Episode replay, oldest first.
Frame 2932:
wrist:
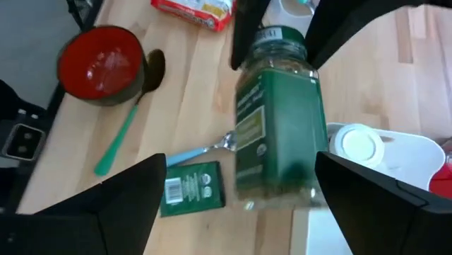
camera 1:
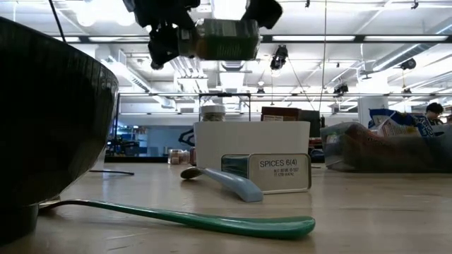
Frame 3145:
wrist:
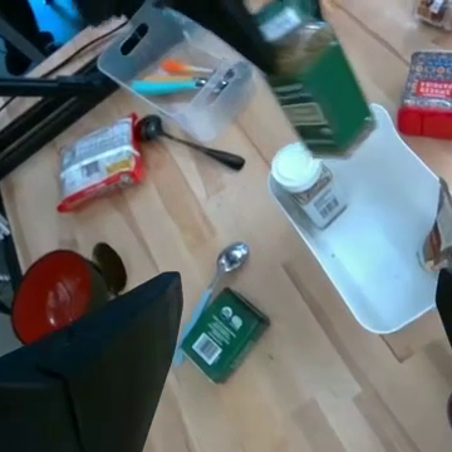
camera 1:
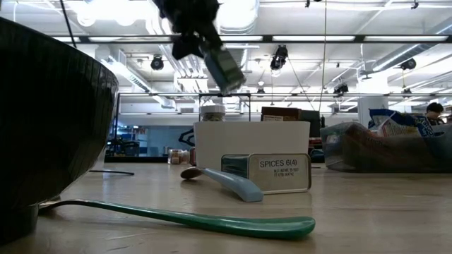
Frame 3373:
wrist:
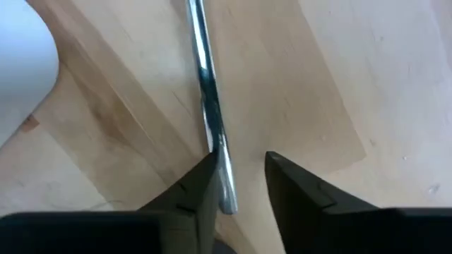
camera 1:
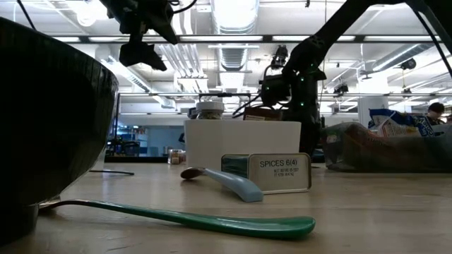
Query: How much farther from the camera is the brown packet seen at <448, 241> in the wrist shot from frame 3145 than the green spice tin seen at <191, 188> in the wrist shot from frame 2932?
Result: 6.6cm
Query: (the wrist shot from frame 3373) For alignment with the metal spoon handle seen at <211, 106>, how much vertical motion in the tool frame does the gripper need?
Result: 2.7cm up
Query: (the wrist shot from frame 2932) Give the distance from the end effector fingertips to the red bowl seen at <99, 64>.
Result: 31.2cm
